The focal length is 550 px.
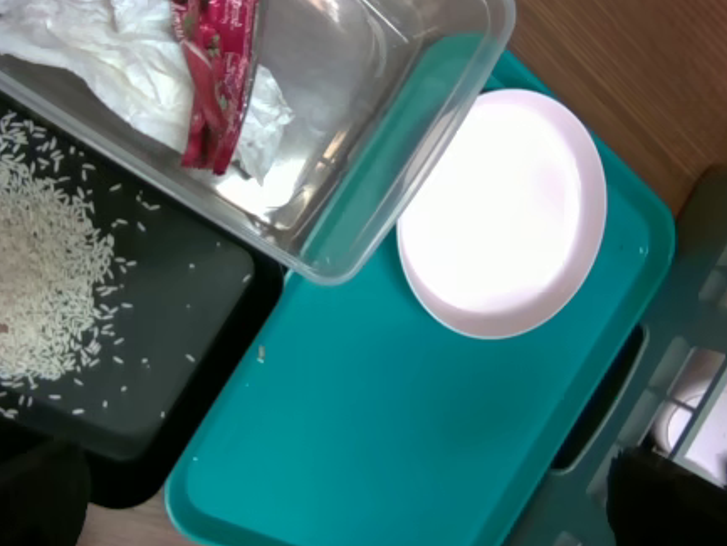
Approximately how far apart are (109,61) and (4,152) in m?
0.087

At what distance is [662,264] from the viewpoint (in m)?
0.491

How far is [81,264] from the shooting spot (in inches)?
12.95

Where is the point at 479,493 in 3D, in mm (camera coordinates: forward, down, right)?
(485, 196, 103)

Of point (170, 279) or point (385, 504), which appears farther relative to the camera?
point (385, 504)

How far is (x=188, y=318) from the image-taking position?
0.360 m

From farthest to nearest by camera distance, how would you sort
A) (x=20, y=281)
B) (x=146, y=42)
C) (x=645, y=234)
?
(x=645, y=234) > (x=20, y=281) > (x=146, y=42)

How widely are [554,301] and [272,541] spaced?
11.54 inches

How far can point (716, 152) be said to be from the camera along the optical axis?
0.509 meters

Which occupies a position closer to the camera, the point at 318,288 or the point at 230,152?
the point at 230,152

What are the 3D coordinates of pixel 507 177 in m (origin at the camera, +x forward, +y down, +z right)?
(0.421, -0.073, 0.110)

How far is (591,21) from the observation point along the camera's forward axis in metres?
0.431

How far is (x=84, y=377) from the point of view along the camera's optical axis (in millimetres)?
344

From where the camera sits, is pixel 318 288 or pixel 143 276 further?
pixel 318 288

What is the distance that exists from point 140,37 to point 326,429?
0.290 meters

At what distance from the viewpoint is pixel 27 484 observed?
3.01 inches

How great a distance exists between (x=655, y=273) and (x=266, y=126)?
373 mm

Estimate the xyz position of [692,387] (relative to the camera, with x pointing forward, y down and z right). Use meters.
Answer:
(0.436, 0.091, 0.262)

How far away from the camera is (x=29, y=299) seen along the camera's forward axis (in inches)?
12.68

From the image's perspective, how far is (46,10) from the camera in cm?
26.7

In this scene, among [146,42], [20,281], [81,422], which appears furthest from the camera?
[81,422]

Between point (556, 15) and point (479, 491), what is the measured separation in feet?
1.309

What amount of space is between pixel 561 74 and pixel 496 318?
0.199 meters
